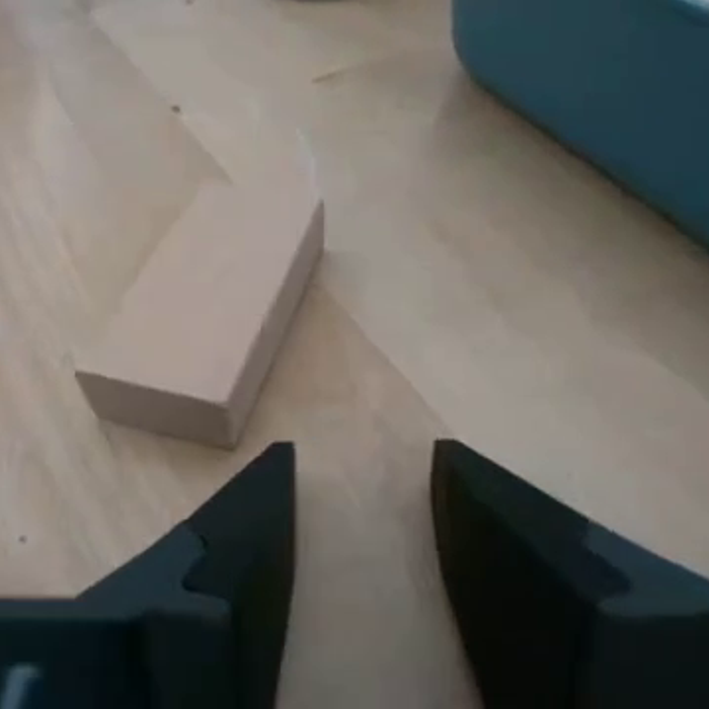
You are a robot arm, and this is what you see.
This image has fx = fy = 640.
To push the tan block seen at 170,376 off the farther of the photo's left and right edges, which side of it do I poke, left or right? left
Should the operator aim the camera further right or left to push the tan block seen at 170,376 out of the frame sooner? right
